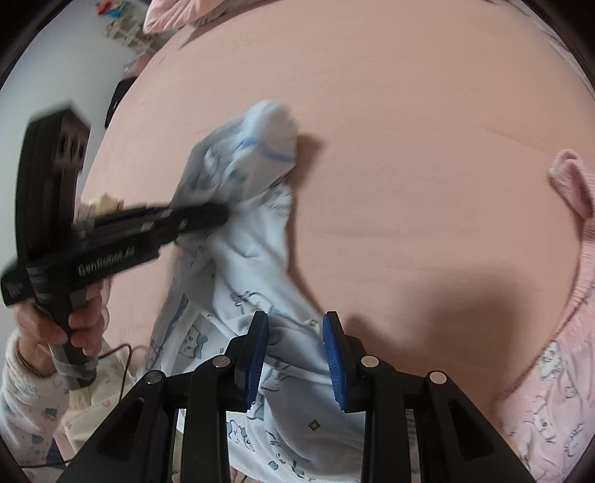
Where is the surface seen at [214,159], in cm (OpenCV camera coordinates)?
(-5.7, -6.7, 14.2)

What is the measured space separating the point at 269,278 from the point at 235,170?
0.073 meters

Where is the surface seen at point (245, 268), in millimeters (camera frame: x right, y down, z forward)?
(-33, 9, 150)

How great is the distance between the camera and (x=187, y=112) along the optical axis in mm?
273

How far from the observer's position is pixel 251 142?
0.131 m

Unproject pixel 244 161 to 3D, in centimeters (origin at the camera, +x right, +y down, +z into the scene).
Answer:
(-3.2, -6.0, 13.4)

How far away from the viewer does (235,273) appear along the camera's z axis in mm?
152

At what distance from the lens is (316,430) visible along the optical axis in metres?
0.102

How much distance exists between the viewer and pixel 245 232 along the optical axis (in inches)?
6.27

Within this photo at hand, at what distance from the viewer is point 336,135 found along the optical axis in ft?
0.537

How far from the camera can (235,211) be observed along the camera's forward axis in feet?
0.529

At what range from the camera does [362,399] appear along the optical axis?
66 mm

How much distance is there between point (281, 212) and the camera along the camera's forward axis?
16.0 centimetres
